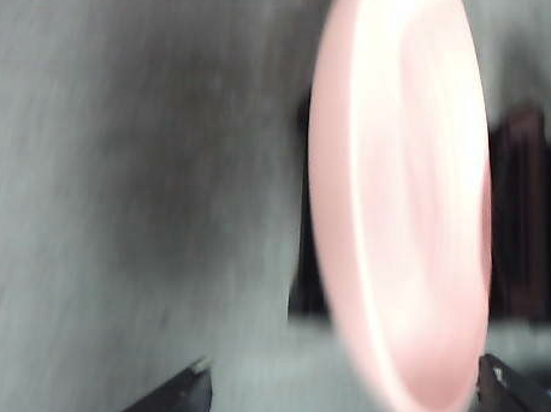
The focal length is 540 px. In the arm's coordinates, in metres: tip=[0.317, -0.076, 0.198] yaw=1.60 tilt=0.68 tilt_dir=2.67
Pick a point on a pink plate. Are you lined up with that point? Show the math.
Pink plate: at (401, 184)
Going straight down, the gripper lands at: (227, 371)
Gap right in the image ≈ 0.066 m
Gap up in the image ≈ 0.085 m
Image right, in the arm's axes = (cos(yaw), sin(yaw)) = (cos(1.60), sin(1.60)) = (-0.029, 1.000)
Image up, in the arm's axes = (-sin(yaw), cos(yaw)) = (-1.000, -0.029)
Move = gap right × image right + gap up × image up = 0.066 × (-0.029, 1.000) + 0.085 × (-1.000, -0.029) = (-0.087, 0.064) m
New position = tip + move = (0.317, -0.076) + (-0.087, 0.064) = (0.230, -0.012) m
Distance to move = √((-0.087)² + 0.064²) = 0.108 m
Lined up (within 0.02 m)? 0.108 ≥ 0.02, so no
